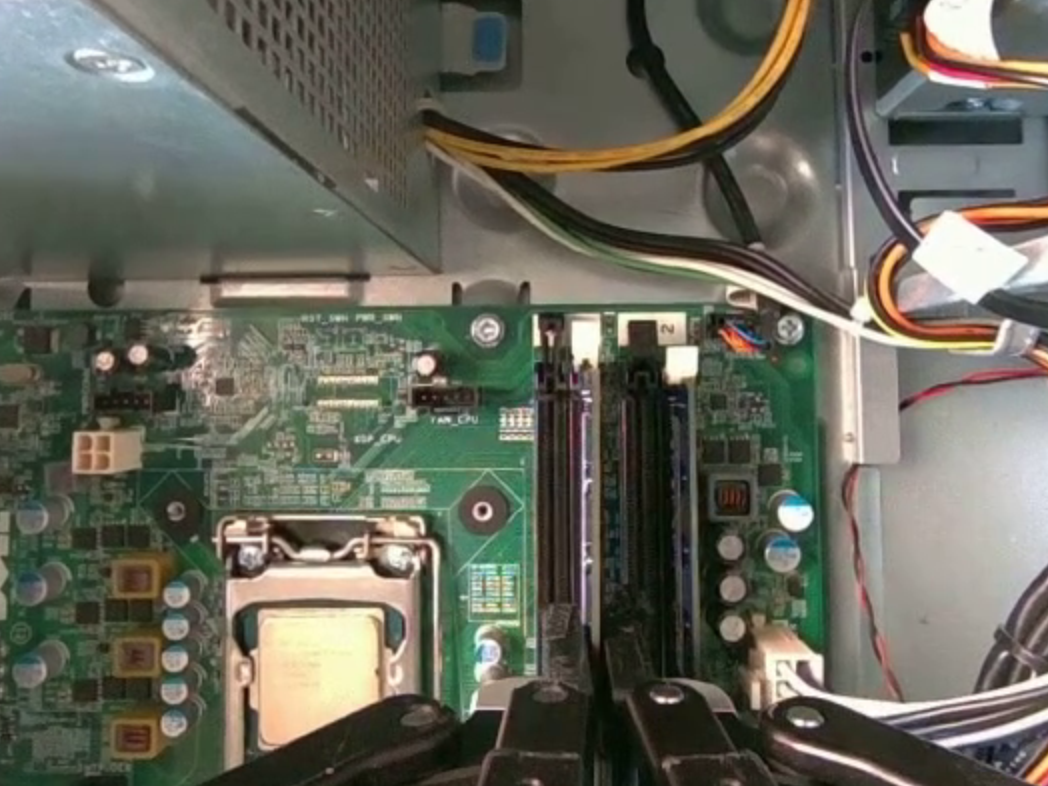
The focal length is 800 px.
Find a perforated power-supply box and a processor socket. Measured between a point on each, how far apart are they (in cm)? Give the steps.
Perforated power-supply box: pixel (167, 59), depth ≈ 6.7 cm
Processor socket: pixel (319, 671), depth ≈ 18.3 cm
Gap in the image plane ≈ 10.4 cm
Depth gap = 18.3 - 6.7 = 11.6 cm
Total distance = √(gap in the image plane² + depth gap²) = √(10.4² + 11.6²) = 15.6 cm
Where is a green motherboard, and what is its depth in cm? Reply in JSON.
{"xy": [307, 379], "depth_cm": 19.4}
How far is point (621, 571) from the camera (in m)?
0.17
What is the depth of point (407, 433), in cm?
19.2
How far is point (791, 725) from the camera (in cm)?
10.3
